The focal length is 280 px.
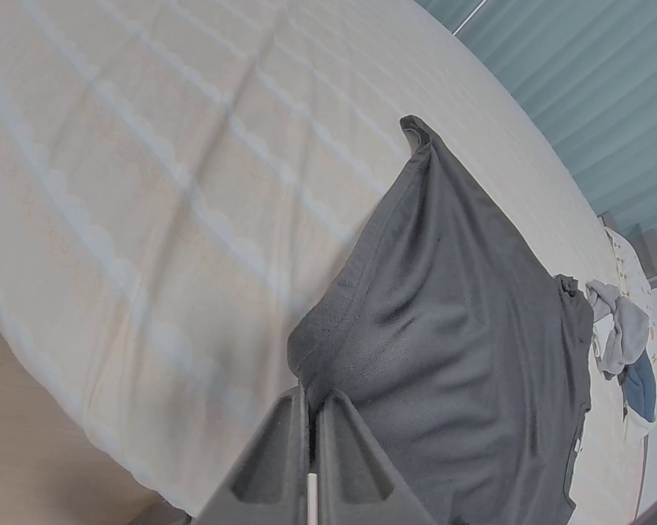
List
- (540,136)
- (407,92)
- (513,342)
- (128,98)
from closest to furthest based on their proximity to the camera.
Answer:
(128,98) → (513,342) → (407,92) → (540,136)

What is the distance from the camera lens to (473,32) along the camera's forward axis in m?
1.039

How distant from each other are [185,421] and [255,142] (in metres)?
0.209

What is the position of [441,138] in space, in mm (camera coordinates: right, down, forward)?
(173, -185, 389)

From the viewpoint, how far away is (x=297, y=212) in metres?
0.218

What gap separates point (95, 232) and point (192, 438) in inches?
5.34

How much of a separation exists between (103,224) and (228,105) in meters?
0.146

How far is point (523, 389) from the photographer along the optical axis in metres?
0.284

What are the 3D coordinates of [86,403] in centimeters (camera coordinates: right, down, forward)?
(-13.3, 8.1, 11.5)

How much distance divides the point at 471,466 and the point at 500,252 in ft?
0.848

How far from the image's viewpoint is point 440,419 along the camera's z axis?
20.6 centimetres

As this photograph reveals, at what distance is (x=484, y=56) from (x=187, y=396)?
168.1 centimetres

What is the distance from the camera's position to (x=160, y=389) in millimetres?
135

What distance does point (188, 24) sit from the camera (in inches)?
8.92

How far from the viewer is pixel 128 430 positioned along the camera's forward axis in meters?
0.121

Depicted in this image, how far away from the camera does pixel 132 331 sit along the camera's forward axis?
0.446 feet

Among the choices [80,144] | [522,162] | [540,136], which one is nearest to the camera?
[80,144]

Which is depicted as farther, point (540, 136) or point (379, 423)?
point (540, 136)

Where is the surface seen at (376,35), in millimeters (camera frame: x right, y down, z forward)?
(99, -434, 446)

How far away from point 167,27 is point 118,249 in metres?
0.253

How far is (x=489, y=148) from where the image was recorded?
0.488 metres

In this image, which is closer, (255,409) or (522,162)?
(255,409)

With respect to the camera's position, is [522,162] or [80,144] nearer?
[80,144]
